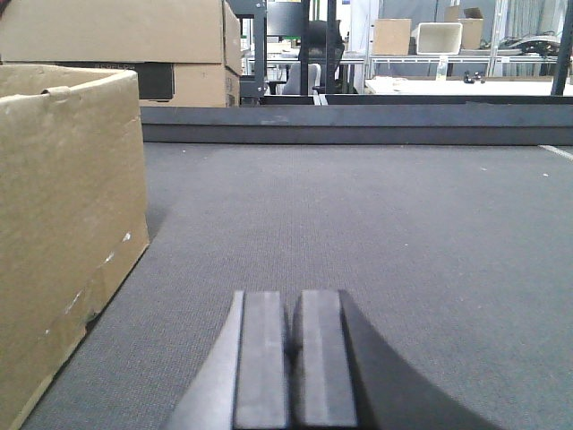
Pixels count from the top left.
> Compute the depth of the point at x=250, y=341 in camera coordinates.
The camera is 9.5 cm from the point at x=250, y=341.
> Find the depth of the dark raised rail located at x=358, y=125.
Close to 94.1 cm.
> Find the depth of the point at x=320, y=242.
Roughly 52.4 cm from the viewpoint.
> Next, the distance between the point at x=284, y=336 and the point at x=320, y=242.
About 42.9 cm, straight-line.
> what is distance of the point at x=123, y=241 to the camera
The point at x=123, y=241 sits about 43.1 cm away.
